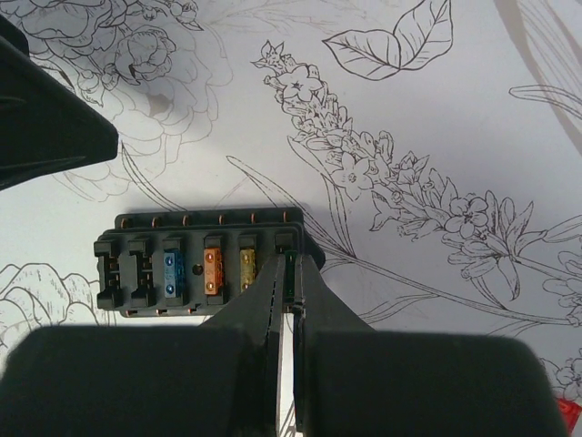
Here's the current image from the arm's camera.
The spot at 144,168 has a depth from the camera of 185 mm.
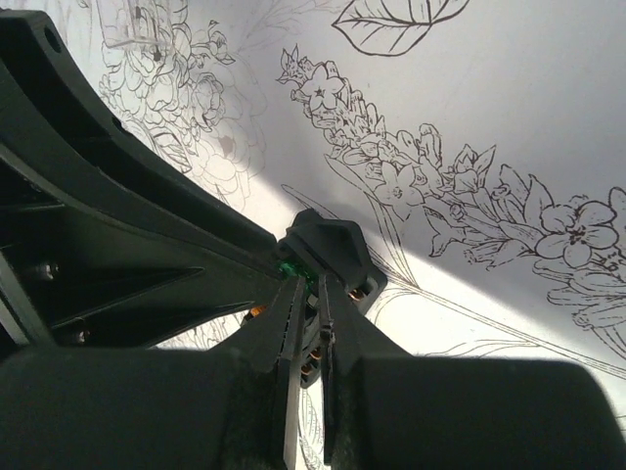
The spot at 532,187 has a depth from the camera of 122 mm.
